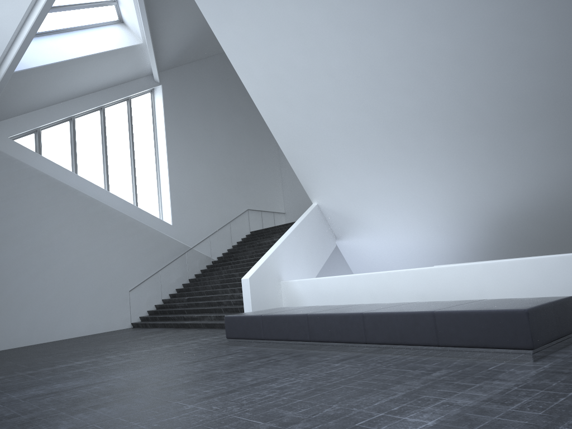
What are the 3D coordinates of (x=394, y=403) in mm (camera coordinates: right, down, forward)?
(938, 1641, 4298)

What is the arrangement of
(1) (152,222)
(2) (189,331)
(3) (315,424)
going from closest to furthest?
1. (3) (315,424)
2. (2) (189,331)
3. (1) (152,222)

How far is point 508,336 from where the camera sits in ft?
18.1

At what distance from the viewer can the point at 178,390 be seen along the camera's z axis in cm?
577

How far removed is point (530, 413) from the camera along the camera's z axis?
12.0 ft

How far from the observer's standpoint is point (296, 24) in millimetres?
11197

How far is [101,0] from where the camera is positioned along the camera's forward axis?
1552 cm

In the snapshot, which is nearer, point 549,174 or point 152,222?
point 549,174

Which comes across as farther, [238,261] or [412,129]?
[238,261]

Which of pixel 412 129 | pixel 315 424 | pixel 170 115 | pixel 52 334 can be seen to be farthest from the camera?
pixel 170 115

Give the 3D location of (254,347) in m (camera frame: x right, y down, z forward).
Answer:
(-0.56, 2.38, 8.89)

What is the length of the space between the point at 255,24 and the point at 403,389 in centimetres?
969

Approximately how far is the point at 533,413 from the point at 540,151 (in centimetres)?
803

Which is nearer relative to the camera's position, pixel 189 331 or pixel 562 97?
pixel 562 97

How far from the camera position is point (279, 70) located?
507 inches

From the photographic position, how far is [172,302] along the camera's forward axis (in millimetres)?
18202

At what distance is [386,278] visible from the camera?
11372mm

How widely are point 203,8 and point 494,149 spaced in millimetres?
7840

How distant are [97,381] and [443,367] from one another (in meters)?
4.67

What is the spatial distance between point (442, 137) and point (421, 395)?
27.1 feet

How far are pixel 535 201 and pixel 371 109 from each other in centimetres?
444

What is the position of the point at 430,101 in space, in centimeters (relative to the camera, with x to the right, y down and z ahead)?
(317, -247, 1088)

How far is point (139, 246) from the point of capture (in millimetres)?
18190
